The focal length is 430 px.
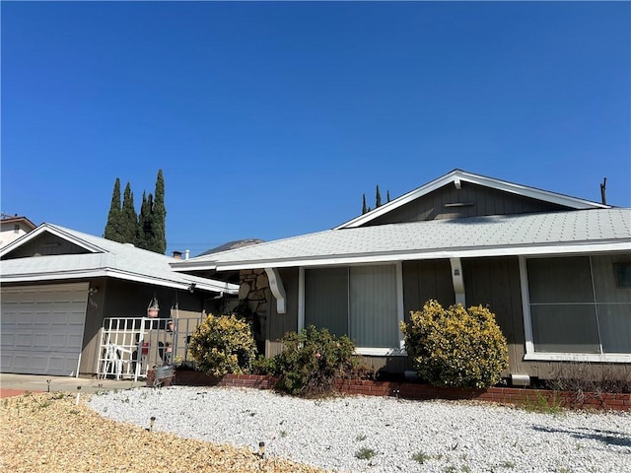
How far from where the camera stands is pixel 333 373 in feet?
25.9

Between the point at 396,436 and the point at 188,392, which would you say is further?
the point at 188,392

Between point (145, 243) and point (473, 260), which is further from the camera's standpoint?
point (145, 243)

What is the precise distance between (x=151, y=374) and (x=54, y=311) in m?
5.68

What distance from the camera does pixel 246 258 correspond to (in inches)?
366

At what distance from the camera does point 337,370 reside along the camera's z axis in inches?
312

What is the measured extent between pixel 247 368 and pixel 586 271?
6.81 meters

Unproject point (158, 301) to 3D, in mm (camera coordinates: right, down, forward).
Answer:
(-5070, 2082, 13781)

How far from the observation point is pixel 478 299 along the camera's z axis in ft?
26.9

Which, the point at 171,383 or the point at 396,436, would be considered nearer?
the point at 396,436

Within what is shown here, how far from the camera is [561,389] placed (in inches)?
275

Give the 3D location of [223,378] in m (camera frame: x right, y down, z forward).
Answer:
(-1.88, 2.91, 8.72)

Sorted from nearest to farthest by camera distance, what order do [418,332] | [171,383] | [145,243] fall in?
[418,332]
[171,383]
[145,243]

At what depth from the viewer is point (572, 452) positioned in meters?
4.42

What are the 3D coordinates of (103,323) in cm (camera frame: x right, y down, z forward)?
(-586, 241, 1180)

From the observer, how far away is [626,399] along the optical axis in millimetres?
6414

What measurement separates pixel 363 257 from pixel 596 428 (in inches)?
173

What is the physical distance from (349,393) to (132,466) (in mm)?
4373

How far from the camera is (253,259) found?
9078 mm

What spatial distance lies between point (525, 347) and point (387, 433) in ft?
12.5

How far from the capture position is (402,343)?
335 inches

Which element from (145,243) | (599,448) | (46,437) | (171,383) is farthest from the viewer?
(145,243)

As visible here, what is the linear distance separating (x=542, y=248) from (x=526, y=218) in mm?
2685
